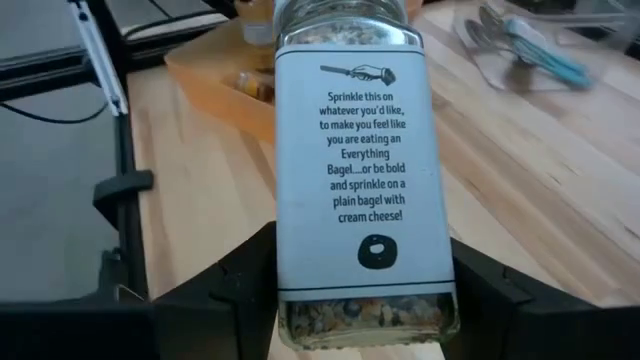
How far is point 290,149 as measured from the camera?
80mm

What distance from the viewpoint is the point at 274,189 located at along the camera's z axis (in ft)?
1.151

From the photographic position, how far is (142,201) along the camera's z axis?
0.346 m

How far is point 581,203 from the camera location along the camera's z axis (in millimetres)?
327

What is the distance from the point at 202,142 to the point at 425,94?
365 millimetres

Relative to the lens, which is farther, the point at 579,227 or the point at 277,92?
the point at 579,227

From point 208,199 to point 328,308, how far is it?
298 millimetres

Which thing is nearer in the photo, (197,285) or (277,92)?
(197,285)

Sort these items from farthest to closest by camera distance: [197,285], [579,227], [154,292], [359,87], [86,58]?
[86,58], [579,227], [154,292], [359,87], [197,285]

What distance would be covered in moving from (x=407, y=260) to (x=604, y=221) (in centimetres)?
34.9

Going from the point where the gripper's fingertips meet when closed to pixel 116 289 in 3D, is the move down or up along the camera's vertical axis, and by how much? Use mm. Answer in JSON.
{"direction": "down", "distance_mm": 57}

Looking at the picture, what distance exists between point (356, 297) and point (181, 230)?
288mm

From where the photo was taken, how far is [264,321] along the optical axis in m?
0.079

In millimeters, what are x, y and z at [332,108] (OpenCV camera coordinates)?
(3, -19, 83)

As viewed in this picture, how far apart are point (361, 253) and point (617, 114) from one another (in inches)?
20.37

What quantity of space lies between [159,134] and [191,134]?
0.140 ft

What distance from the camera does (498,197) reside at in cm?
33.5

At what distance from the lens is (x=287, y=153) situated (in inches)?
3.13

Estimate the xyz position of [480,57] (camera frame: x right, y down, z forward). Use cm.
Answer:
(24.9, -19.4, 50.3)

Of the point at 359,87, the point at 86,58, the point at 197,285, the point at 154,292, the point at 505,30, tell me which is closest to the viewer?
the point at 197,285

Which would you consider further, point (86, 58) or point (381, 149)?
point (86, 58)

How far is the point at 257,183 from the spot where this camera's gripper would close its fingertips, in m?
0.262

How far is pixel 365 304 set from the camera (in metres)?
0.073

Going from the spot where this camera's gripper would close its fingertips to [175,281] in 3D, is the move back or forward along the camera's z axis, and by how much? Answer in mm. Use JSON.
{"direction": "forward", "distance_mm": 176}

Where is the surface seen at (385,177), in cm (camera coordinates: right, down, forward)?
(1.6, -0.1, 7.9)

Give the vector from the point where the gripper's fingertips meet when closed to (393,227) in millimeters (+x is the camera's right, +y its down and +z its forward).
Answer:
(7, -8, -32)

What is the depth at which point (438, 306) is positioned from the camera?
0.243 feet
